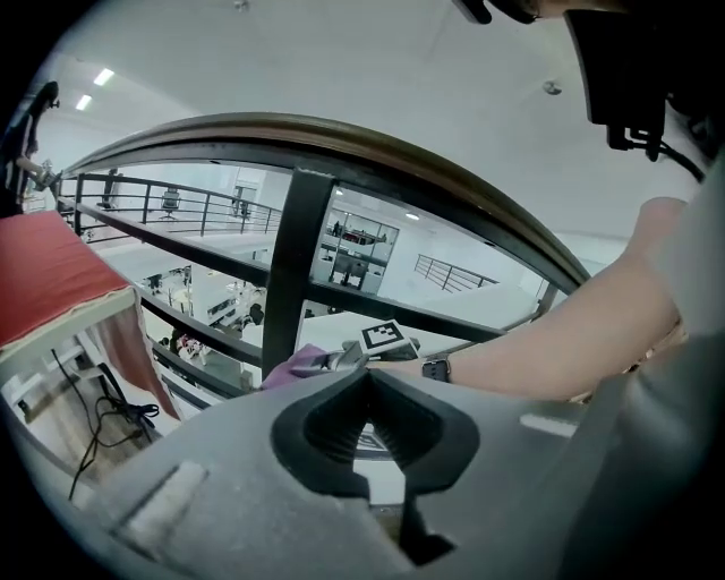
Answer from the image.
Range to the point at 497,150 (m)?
2.27m
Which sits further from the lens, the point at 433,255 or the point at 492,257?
The point at 433,255
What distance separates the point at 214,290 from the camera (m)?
3.38m
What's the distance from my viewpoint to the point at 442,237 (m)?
6.28m
